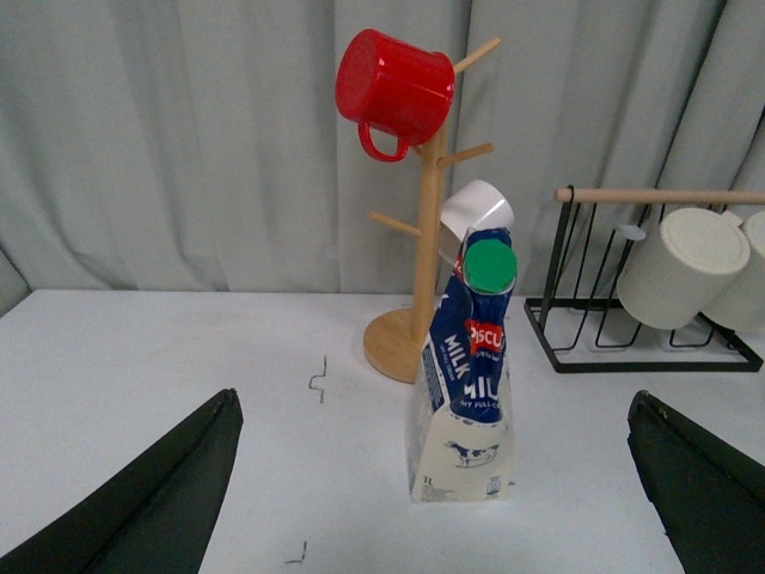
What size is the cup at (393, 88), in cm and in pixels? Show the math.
Real size: about 8.4 cm
Edges: (370, 155), (409, 45)
Size in the image = sqrt((409 - 370)^2 + (155 - 45)^2) = 117 px
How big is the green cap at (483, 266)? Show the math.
Real size: about 2.9 cm
Edges: (464, 266), (516, 266)
Size in the image = 516 - 464 = 52 px
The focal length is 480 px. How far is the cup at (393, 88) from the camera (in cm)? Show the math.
Depth = focal length * real size / size in the image = 480 * 8.4 / 117 = 34.5 cm
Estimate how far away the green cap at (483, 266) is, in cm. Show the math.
Depth = focal length * real size / size in the image = 480 * 2.9 / 52 = 26.8 cm
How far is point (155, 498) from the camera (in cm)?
7.0
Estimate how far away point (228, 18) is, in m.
0.42
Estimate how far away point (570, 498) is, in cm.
37.8
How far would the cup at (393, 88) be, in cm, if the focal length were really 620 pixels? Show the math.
Depth = focal length * real size / size in the image = 620 * 8.4 / 117 = 44.5 cm
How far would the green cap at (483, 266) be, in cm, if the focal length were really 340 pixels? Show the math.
Depth = focal length * real size / size in the image = 340 * 2.9 / 52 = 19.0 cm
